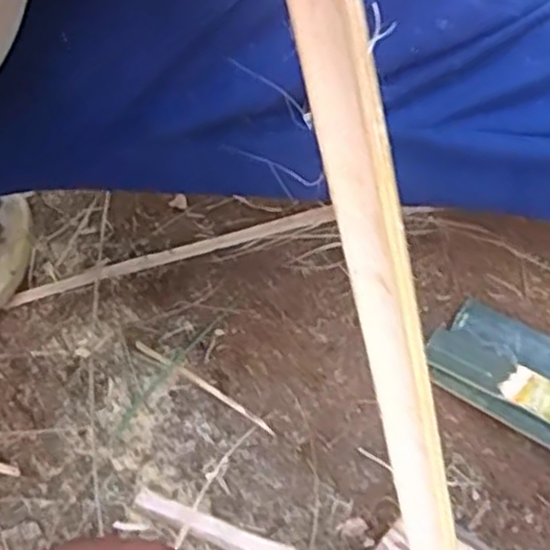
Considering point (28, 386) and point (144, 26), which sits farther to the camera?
point (28, 386)

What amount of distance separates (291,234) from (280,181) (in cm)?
16.5

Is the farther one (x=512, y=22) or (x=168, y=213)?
(x=168, y=213)

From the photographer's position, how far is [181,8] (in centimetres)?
41.3

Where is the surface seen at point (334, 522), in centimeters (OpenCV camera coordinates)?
(4.1, 17.4, 55.4)

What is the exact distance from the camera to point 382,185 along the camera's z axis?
21.0 centimetres

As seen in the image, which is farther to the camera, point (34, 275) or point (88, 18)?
point (34, 275)

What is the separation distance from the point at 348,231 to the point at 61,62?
222 mm

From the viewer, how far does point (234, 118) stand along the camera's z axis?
439mm

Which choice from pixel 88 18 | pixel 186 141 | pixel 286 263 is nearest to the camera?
pixel 88 18

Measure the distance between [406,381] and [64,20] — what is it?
26.2cm

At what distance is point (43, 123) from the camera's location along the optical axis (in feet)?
1.261

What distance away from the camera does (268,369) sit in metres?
0.596

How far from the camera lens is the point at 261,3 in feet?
1.385

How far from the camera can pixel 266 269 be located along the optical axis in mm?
637

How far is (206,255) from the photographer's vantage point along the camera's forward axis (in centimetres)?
64.1

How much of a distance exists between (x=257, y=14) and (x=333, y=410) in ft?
0.986

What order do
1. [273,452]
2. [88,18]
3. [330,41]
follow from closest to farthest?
[330,41]
[88,18]
[273,452]

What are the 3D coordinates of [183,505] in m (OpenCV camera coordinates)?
(-0.066, 0.165, 0.557)

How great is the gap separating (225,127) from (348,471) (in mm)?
270

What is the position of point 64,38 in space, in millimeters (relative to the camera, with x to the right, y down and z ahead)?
(-111, -124, 390)

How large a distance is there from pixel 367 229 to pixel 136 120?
21.5cm

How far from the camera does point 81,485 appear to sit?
564mm
